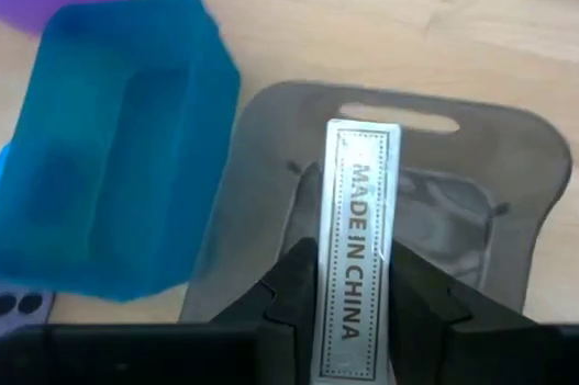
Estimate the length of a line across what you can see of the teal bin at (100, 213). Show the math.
Physical span ≈ 13.0 cm
Opposite edges: (19, 116), (221, 174)
Apparent span = √((221 − 19)² + (174 − 116)²) = 210 px
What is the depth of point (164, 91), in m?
0.291
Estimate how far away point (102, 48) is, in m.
0.261
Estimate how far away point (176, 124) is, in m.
0.280
